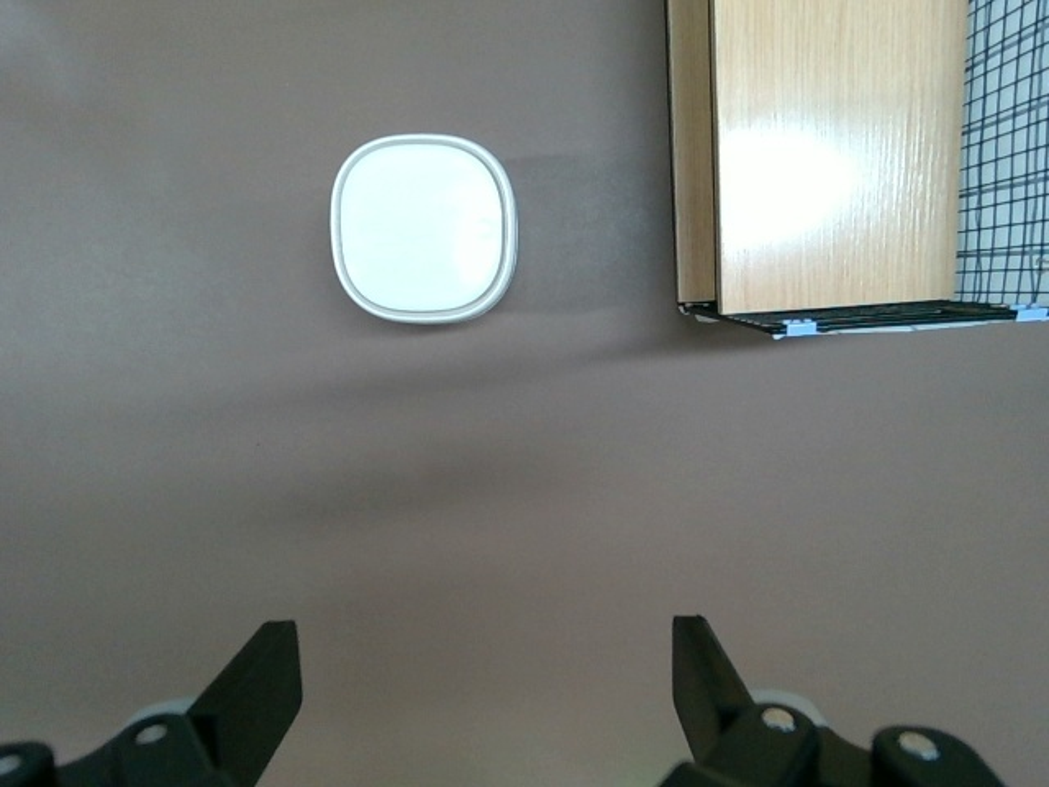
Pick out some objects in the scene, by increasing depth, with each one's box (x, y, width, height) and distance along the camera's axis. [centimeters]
- black wire mesh basket: [682, 0, 367, 338], 37.2 cm
- light wooden box: [667, 0, 302, 315], 40.2 cm
- white plastic container: [331, 134, 185, 189], 44.5 cm

